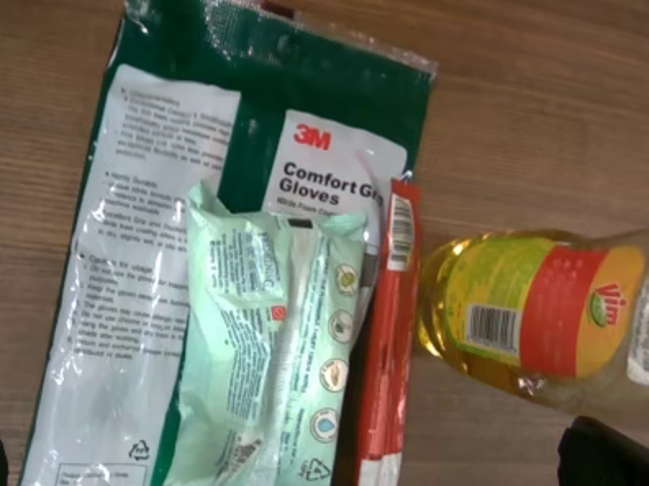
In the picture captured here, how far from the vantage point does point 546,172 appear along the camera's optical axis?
28.2cm

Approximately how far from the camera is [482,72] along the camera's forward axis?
27.2 cm

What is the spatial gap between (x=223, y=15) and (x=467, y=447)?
0.754 feet

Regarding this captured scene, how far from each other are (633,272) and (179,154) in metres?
0.16

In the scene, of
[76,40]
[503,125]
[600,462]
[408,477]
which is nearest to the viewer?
[600,462]

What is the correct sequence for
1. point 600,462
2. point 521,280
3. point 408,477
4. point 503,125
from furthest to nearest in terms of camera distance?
1. point 503,125
2. point 408,477
3. point 521,280
4. point 600,462

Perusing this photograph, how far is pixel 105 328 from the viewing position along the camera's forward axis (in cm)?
19.9

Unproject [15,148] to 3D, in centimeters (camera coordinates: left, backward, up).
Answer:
(12.4, -20.5, 3.8)

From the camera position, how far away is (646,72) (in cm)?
30.3

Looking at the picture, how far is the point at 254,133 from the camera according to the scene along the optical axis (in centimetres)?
22.0

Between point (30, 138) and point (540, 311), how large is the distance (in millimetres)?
202

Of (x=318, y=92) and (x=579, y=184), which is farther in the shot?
(x=579, y=184)

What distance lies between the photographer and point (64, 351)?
0.632 feet

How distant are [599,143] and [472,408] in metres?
0.15

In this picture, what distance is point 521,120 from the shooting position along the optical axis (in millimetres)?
278

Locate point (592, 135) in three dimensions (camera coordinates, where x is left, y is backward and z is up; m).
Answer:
(-0.140, -0.291, 0.057)

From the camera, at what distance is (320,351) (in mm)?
200

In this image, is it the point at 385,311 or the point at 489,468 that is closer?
the point at 385,311

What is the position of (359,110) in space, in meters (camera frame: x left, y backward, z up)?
(-0.015, -0.237, 0.058)

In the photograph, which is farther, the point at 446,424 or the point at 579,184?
the point at 579,184

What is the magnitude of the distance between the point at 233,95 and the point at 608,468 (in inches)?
7.30

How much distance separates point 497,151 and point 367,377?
0.13m

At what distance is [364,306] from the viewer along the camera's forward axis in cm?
23.1
